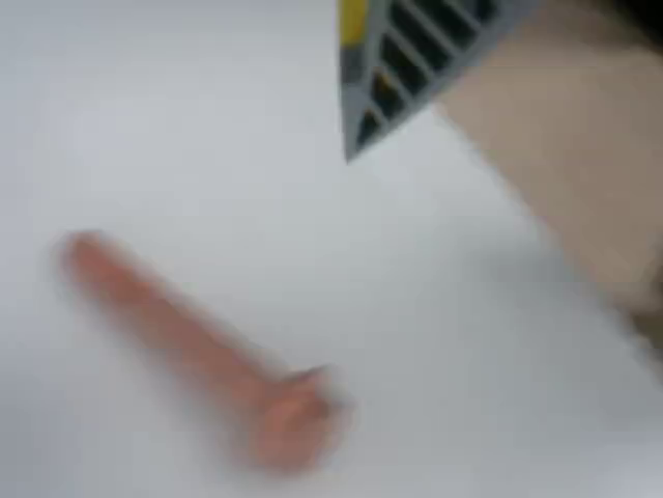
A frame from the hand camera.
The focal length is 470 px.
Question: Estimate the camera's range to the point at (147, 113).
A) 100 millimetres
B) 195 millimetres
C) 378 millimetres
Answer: B) 195 millimetres

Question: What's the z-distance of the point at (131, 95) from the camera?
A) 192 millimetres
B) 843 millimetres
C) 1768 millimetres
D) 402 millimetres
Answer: A) 192 millimetres

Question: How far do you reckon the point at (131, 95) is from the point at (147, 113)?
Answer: 9 millimetres.

